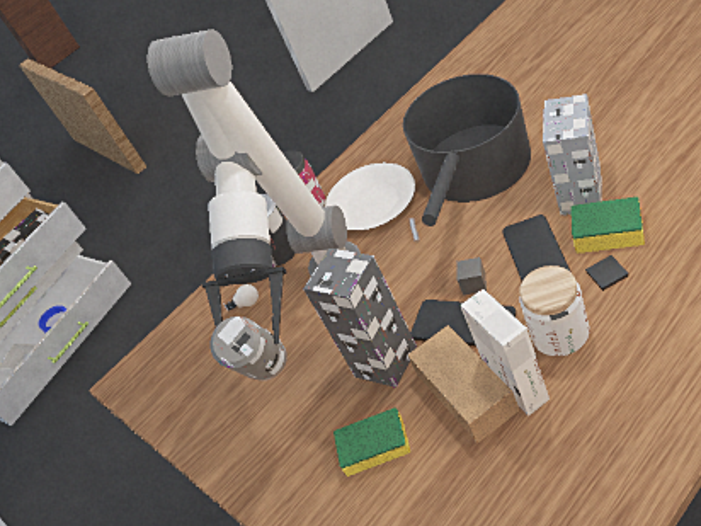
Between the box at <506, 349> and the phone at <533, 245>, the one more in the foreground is the box.
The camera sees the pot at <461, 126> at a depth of 5.2 ft.
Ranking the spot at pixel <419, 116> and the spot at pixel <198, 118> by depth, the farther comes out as the spot at pixel <419, 116>.
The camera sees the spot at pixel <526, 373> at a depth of 3.6 ft.
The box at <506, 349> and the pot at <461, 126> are 2.1 ft apart.
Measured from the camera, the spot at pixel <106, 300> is 9.4 ft away.
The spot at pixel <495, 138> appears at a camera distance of 4.5 ft.
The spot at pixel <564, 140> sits 4.1 ft from the camera.
